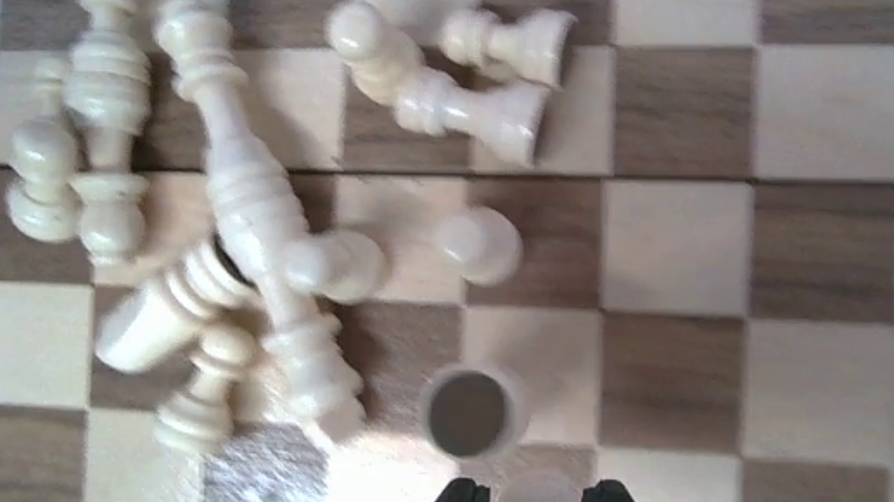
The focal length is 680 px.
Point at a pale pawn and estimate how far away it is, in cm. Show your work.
Pixel: (44, 210)
Opposite edges: (43, 59), (43, 241)
Size in the image = 241 − 59 = 182 px
Physical size ≈ 4.2 cm
Distance from the camera = focal length × physical size / size in the image = 680 × 4.2 / 182 = 15.7 cm
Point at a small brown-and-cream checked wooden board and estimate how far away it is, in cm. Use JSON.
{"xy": [701, 319], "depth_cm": 14.5}
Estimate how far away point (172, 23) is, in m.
0.144
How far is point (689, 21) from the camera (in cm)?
14.6
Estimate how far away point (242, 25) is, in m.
0.159
